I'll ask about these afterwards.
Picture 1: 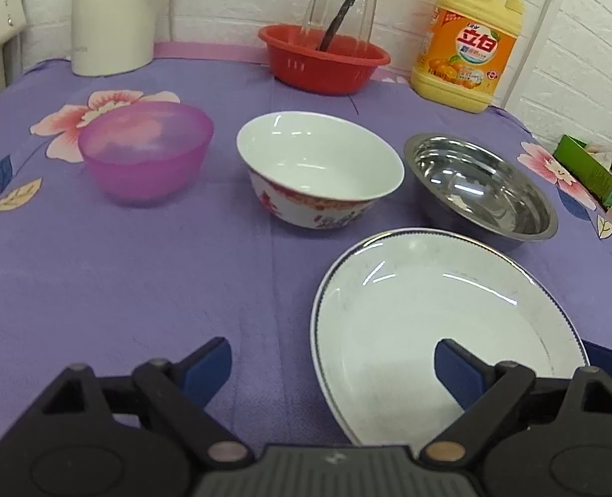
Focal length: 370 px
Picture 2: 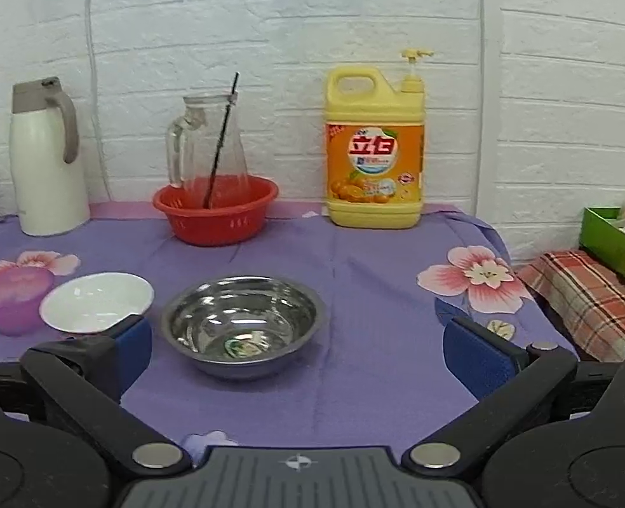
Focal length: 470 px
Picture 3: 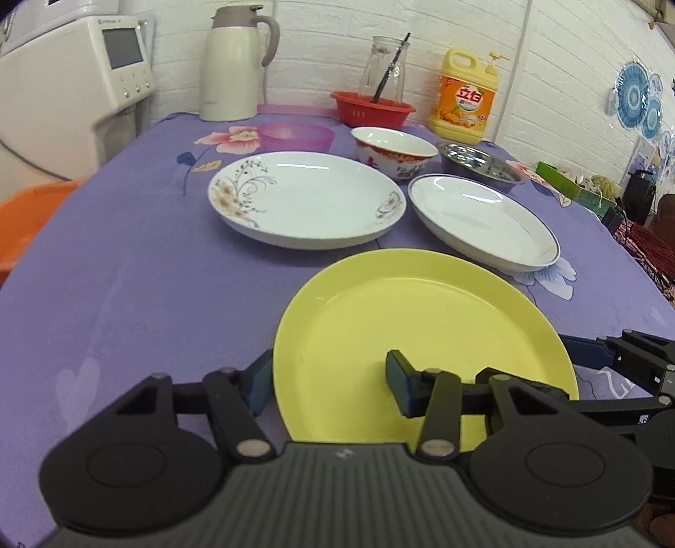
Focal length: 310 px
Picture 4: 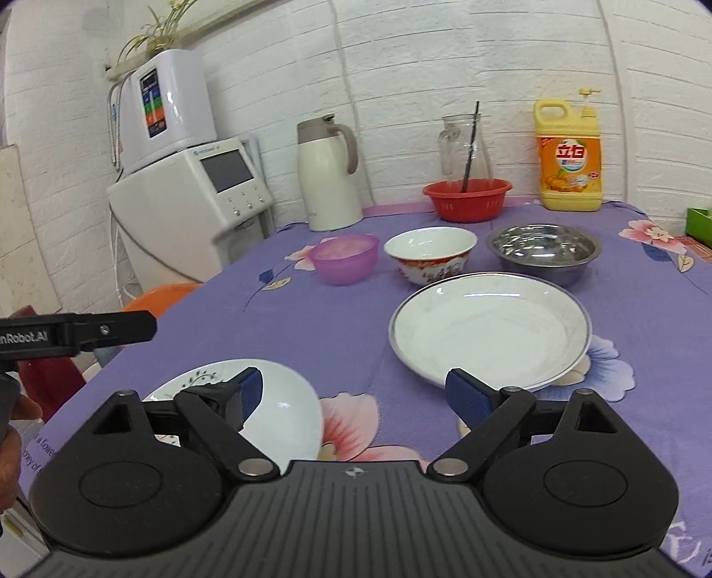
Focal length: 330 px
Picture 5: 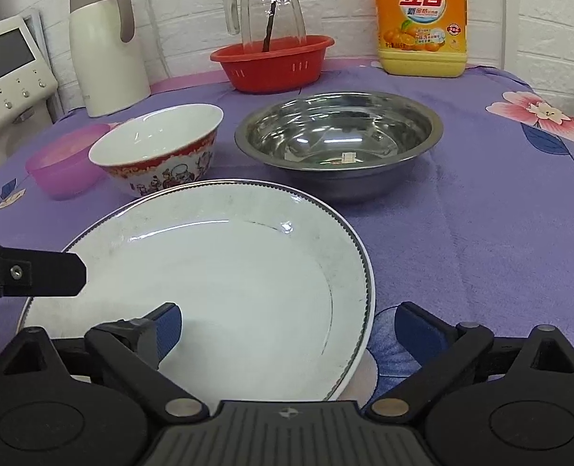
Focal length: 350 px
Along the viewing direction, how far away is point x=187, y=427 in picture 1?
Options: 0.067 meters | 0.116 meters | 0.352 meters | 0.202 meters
0.067 meters
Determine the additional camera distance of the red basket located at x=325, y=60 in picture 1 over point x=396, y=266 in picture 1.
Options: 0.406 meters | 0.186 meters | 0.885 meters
0.186 meters
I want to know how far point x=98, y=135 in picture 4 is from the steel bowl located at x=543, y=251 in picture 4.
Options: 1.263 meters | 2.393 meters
1.263 meters
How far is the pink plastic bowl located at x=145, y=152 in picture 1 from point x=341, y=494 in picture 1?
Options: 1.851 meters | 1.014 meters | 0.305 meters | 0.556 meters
0.305 meters
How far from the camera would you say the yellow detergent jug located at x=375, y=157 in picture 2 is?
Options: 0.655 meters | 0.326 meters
0.655 meters
